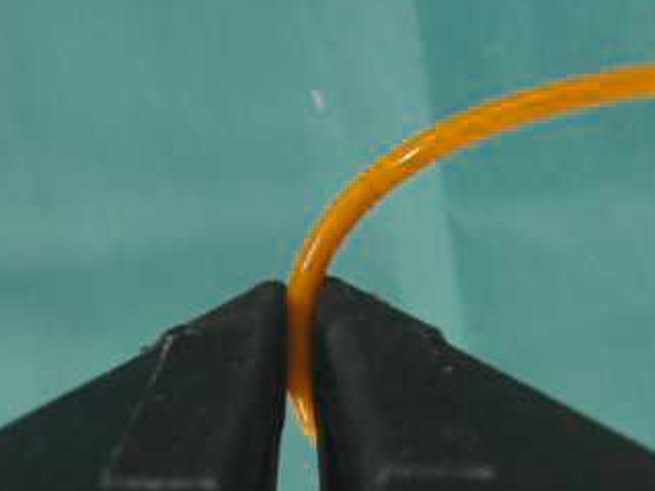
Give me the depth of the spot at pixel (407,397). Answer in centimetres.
10.1 cm

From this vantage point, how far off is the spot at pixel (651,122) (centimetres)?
29.3 cm

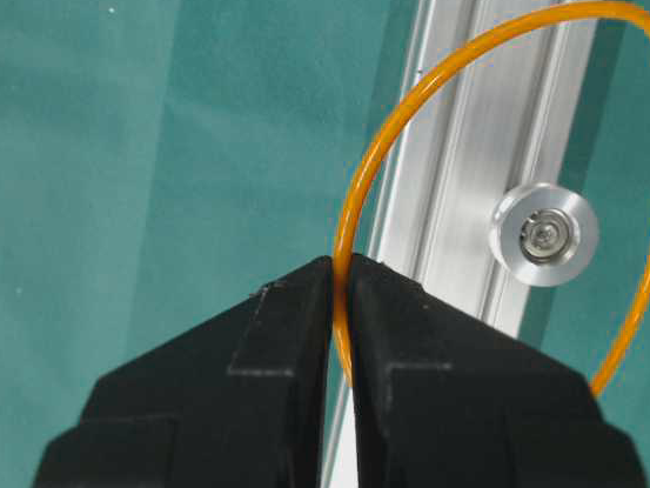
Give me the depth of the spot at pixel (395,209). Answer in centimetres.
29.0 cm

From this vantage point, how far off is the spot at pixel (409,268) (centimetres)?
29.7 cm

